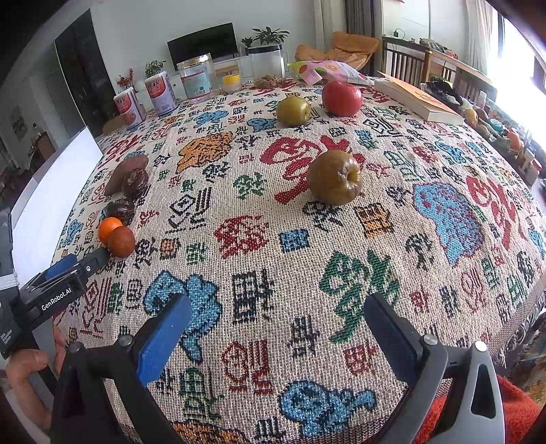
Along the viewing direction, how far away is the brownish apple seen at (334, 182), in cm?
~16.0 cm.

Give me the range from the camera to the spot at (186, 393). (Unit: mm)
~106 mm.

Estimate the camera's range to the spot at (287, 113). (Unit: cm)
~26.2 cm.

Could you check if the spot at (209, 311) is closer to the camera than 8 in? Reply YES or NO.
YES.

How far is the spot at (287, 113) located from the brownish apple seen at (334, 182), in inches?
~6.6 in.

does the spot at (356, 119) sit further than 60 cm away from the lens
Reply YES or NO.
NO.

